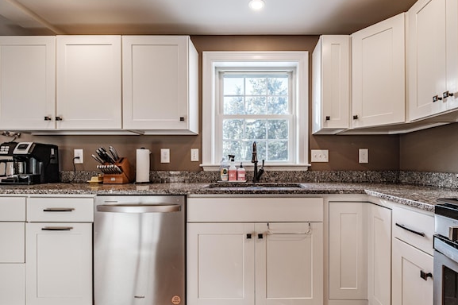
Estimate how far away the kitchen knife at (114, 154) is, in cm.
220.8
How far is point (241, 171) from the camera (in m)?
2.29
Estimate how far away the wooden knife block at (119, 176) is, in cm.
218.9
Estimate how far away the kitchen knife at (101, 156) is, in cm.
211.9
